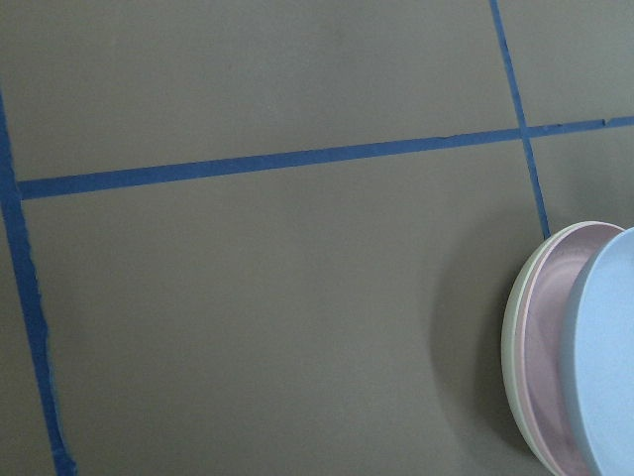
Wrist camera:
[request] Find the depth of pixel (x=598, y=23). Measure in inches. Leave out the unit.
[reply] 19.0
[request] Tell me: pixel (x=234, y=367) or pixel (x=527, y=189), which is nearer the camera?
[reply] pixel (x=234, y=367)
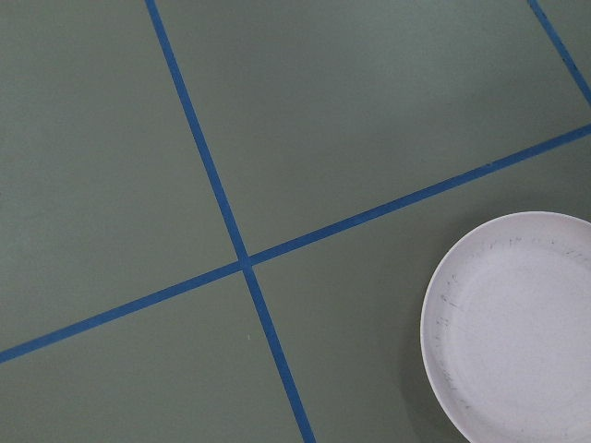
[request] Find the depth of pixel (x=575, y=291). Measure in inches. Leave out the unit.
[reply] 15.6
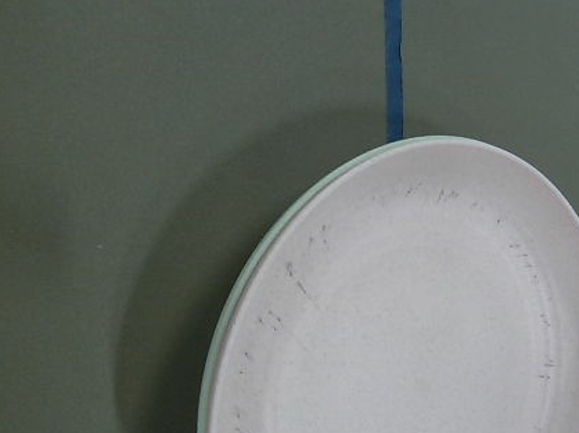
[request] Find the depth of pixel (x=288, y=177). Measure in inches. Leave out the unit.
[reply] 10.7
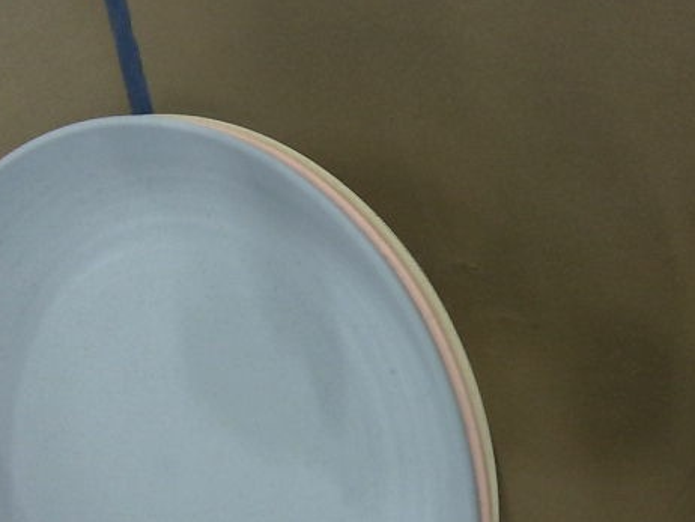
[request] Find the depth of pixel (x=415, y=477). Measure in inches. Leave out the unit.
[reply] 8.0
